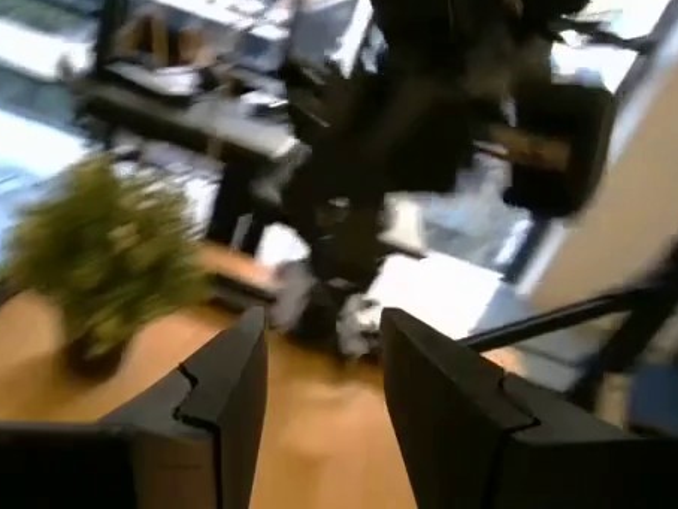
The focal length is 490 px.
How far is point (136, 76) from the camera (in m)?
0.99
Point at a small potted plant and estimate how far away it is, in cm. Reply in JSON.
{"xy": [105, 263], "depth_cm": 39.3}
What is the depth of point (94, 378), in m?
0.49
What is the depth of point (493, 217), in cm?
328.8
